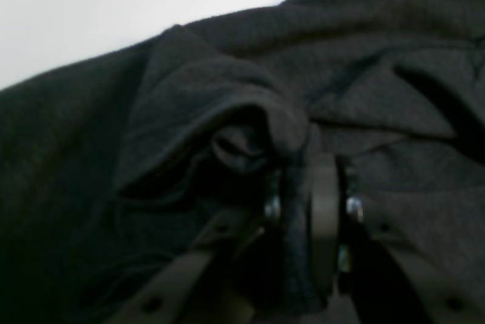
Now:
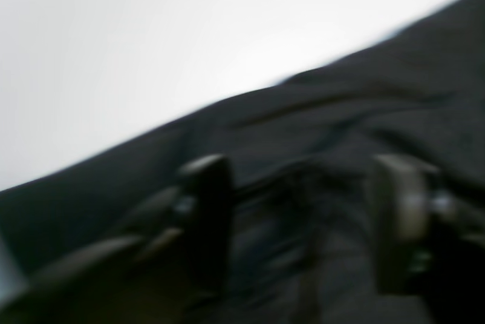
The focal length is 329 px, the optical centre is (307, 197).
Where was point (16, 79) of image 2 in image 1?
out of view
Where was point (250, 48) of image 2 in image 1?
out of view
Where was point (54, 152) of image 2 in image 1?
out of view
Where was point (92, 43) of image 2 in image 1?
out of view
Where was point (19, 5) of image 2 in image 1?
out of view
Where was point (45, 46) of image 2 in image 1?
out of view
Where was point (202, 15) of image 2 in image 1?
out of view
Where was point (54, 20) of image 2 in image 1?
out of view
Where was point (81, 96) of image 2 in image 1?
out of view
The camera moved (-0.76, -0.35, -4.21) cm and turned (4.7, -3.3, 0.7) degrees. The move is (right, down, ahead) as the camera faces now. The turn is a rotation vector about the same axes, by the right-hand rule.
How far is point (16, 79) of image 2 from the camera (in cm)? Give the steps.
Same point in image 1: out of view, so can't triangulate
Depth: about 20.1 cm
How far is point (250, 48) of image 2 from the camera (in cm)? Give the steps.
Same point in image 1: out of view, so can't triangulate
Depth: about 21.4 cm
